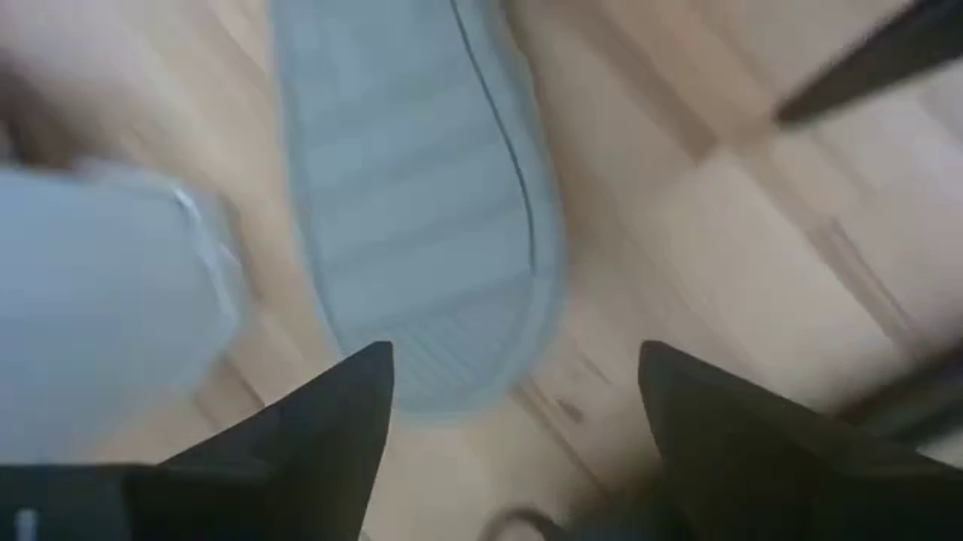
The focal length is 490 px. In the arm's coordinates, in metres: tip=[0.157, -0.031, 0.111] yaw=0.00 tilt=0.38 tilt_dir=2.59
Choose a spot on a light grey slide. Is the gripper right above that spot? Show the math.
Light grey slide: at (426, 194)
Going straight down, the gripper lands at: (587, 274)
Error right in the picture ≈ -0.052 m
Error up in the picture ≈ 0.035 m
Picture right, in the arm's axes = (cos(yaw), sin(yaw)) = (cos(0.00), sin(0.00)) = (1.000, 0.000)
Picture up, in the arm's axes = (-sin(yaw), cos(yaw)) = (0.000, 1.000)
Move = error right × picture right + error up × picture up = -0.052 × (1.000, 0.000) + 0.035 × (0.000, 1.000) = (-0.052, 0.035) m
Target = tip + move = (0.157, -0.031) + (-0.052, 0.035) = (0.105, 0.004) m
Distance to move = √((-0.052)² + 0.035²) = 0.063 m
Lined up (within 0.02 m)? 0.063 ≥ 0.02, so no
